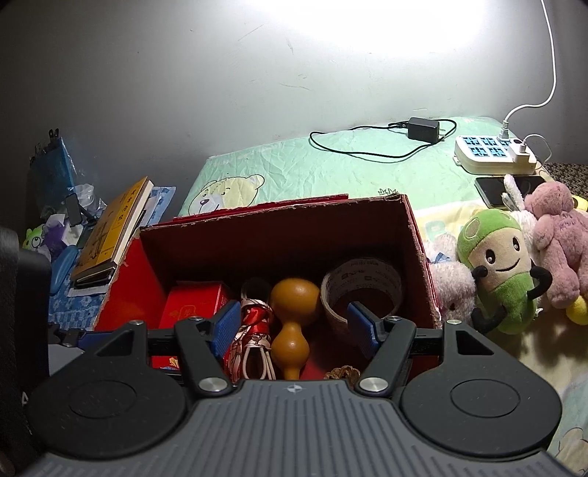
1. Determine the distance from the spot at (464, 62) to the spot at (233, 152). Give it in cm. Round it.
57 cm
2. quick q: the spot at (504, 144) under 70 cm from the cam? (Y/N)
Y
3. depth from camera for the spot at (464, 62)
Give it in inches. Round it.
17 in
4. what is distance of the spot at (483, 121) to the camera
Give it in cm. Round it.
49 cm
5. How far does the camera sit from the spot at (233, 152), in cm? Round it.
61 cm
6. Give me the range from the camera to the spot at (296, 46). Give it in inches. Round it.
18 in
